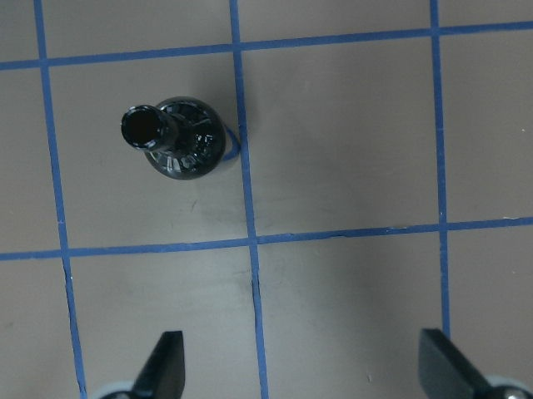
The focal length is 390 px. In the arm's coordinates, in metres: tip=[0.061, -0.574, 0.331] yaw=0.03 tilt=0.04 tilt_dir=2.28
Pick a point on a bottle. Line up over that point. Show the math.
Bottle: at (180, 133)
Where the gripper would land: (285, 226)
Offset right in the image ≈ -0.075 m
Offset up in the image ≈ 0.096 m
Image right, in the arm's axes = (cos(yaw), sin(yaw)) = (cos(0.03), sin(0.03)) = (1.000, 0.030)
Image up, in the arm's axes = (-sin(yaw), cos(yaw)) = (-0.030, 1.000)
Move = offset right × image right + offset up × image up = -0.075 × (1.000, 0.030) + 0.096 × (-0.030, 1.000) = (-0.078, 0.094) m
New position = tip + move = (0.061, -0.574) + (-0.078, 0.094) = (-0.017, -0.480) m
Length of the move = √((-0.078)² + 0.094²) = 0.122 m
Lined up before the move (within 0.02 m)? 0.122 ≥ 0.02, so no
